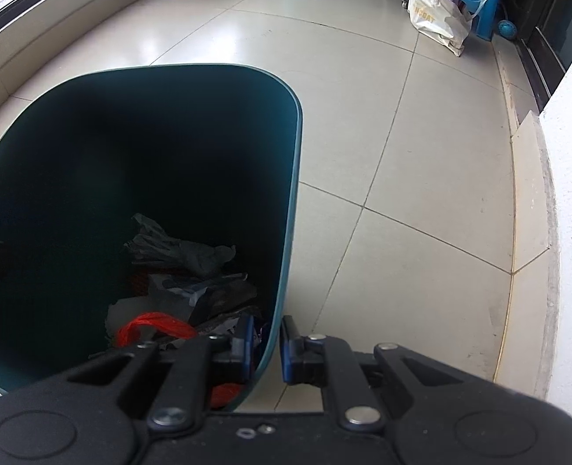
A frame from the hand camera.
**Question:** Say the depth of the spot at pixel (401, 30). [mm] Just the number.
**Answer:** 843

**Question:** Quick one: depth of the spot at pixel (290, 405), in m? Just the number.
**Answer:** 0.356

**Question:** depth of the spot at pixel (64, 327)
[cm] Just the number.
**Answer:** 26.0

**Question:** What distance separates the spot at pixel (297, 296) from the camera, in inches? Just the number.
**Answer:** 16.9

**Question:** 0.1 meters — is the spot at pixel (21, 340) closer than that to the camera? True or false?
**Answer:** false

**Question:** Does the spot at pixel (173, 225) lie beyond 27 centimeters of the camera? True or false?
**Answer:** true

